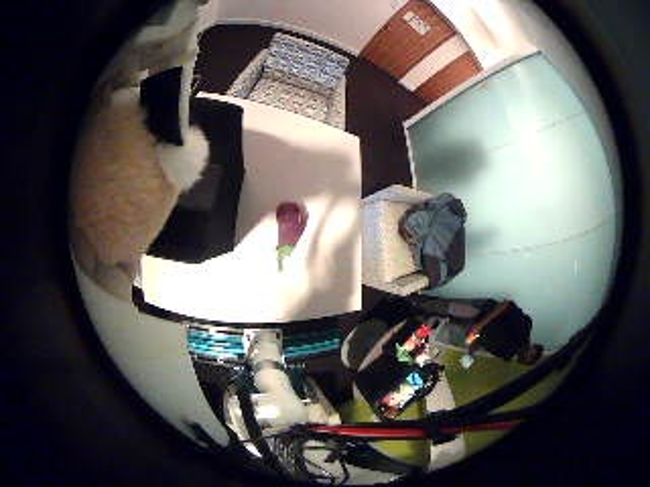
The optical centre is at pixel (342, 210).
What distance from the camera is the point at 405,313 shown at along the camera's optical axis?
164.7 cm

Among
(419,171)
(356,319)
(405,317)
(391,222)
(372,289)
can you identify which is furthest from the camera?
(419,171)

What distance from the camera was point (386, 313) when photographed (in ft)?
5.00

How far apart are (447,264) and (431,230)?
1.110ft

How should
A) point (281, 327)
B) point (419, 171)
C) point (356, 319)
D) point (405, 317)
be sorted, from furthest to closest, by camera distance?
point (419, 171), point (405, 317), point (356, 319), point (281, 327)

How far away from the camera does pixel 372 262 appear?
119.5cm

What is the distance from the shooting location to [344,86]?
3.489ft

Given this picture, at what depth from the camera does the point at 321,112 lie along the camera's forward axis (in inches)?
42.20

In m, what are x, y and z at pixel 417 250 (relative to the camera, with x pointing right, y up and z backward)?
(0.619, -0.372, -1.223)

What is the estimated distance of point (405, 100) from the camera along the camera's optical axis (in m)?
3.02

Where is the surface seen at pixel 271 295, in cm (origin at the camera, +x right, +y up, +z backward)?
(-23.4, -27.3, -40.5)

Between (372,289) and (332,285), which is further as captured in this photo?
(372,289)

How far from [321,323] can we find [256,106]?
35.78 inches

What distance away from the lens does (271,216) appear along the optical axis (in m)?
0.46

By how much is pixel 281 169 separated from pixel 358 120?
6.057 feet

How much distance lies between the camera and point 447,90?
2994mm

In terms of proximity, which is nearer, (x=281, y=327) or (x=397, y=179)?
(x=281, y=327)

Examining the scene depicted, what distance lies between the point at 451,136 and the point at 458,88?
0.82 m

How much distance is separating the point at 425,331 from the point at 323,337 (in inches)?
37.43

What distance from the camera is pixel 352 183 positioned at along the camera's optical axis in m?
0.66

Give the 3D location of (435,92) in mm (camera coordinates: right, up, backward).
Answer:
(2503, 3227, -3184)

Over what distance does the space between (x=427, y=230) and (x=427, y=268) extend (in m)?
0.33

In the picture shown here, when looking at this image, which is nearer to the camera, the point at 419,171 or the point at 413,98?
the point at 419,171
